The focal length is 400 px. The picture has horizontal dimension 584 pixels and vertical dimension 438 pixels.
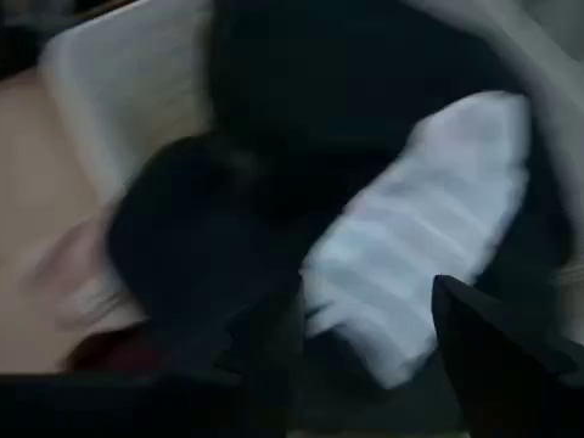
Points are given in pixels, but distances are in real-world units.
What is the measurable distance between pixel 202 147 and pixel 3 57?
43.7cm

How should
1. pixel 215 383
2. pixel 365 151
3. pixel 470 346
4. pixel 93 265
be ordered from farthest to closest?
pixel 93 265, pixel 365 151, pixel 470 346, pixel 215 383

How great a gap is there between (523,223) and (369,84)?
13.0 cm

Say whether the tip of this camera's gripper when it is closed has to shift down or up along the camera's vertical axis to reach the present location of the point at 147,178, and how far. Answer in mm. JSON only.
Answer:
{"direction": "up", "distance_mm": 44}

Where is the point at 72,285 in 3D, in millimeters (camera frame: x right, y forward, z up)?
(-239, 453, -73)

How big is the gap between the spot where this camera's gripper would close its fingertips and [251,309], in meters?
0.039

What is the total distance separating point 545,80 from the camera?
262 mm

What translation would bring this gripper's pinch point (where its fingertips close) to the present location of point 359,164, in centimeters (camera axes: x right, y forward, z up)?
(2.0, 12.6, 5.1)

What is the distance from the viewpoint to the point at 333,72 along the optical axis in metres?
0.252

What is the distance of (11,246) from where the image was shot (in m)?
0.475

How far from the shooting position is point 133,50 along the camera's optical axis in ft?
1.031

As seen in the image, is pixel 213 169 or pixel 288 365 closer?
pixel 288 365

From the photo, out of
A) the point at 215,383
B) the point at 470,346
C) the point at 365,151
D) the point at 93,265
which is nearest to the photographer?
the point at 215,383

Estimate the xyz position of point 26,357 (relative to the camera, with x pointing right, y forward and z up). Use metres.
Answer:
(-0.275, 0.434, -0.144)

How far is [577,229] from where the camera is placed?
0.291 metres

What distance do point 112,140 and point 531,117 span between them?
0.980 feet

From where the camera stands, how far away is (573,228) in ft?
0.939

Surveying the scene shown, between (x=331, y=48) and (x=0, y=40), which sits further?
(x=0, y=40)

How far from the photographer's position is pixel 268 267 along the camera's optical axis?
0.220m

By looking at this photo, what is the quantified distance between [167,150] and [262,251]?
97mm

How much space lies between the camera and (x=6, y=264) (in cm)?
46.8

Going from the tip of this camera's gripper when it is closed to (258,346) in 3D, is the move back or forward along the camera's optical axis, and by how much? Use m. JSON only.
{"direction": "back", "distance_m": 0.042}

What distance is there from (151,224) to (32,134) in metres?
0.395

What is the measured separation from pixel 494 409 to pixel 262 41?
26.4 cm

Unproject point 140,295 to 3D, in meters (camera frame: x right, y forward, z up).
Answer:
(-0.076, 0.206, -0.038)

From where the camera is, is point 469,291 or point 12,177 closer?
point 469,291

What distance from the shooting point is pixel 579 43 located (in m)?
1.403
